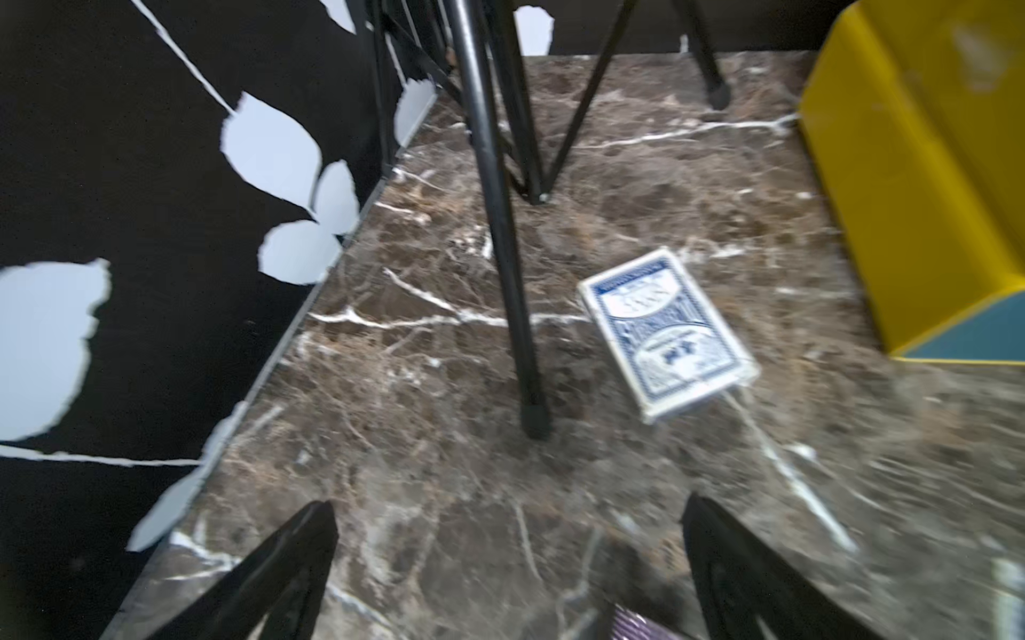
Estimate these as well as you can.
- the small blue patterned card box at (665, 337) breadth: 2.6 inches
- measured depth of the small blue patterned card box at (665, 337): 8.4 inches
